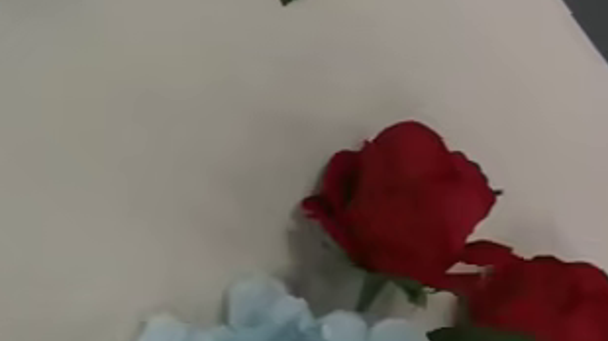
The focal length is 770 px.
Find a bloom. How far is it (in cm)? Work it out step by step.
Pixel: (405, 200)
Opposite edges: (358, 263), (442, 142)
Apparent size = sqrt((442 - 358)**2 + (263 - 142)**2) = 147 px
Physical size ~ 6.2 cm
Distance = focal length * physical size / apparent size = 770 * 6.2 / 147 = 32.5 cm
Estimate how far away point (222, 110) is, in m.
0.341
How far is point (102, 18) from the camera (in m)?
0.309
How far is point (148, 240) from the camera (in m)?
0.328
